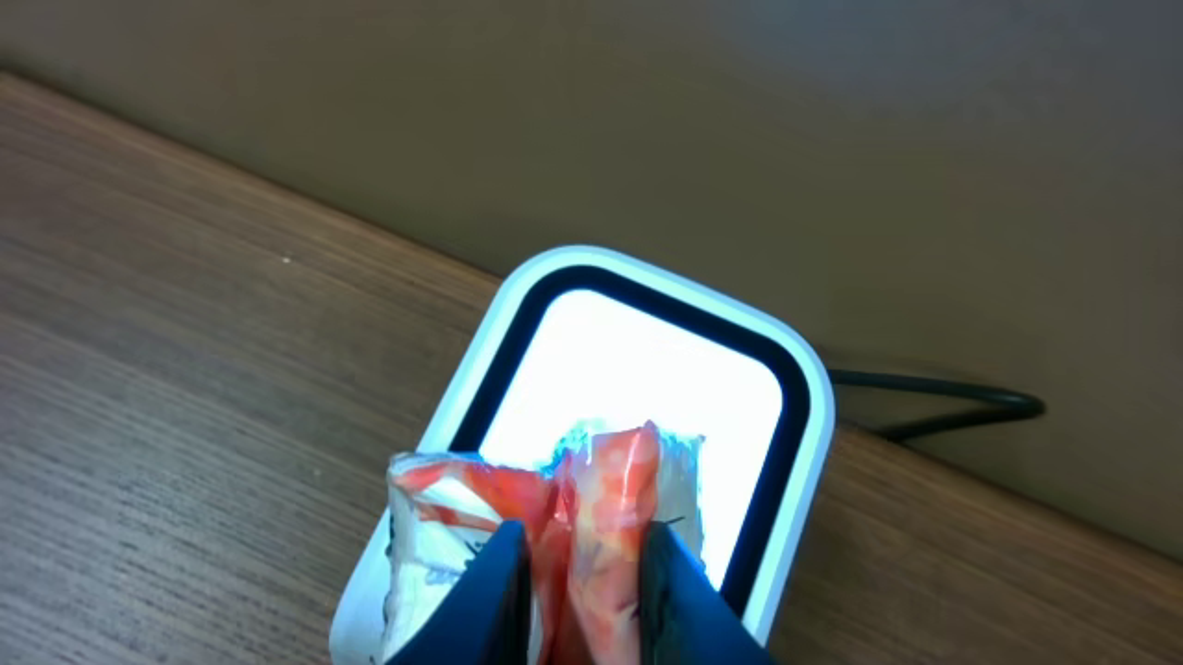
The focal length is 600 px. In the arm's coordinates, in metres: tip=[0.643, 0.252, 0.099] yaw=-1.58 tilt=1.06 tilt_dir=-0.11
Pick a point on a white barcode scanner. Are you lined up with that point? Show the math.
White barcode scanner: pixel (614, 344)
Spot straight below the gripper: (584, 551)
Gap right in the image ≈ 0.010 m
Gap up in the image ≈ 0.055 m
Image right, in the arm's axes = (cos(yaw), sin(yaw)) = (cos(-1.58), sin(-1.58)) = (-0.009, -1.000)
Image up, in the arm's axes = (-sin(yaw), cos(yaw)) = (1.000, -0.009)
Move = gap right · image right + gap up · image up = 0.010 · (-0.009, -1.000) + 0.055 · (1.000, -0.009) = (0.055, -0.010) m
New position = tip + move = (0.643, 0.252) + (0.055, -0.010) = (0.698, 0.242) m
Distance to move = √(0.055² + (-0.010)²) = 0.056 m
Lined up (within 0.02 m)? 0.056 ≥ 0.02, so no
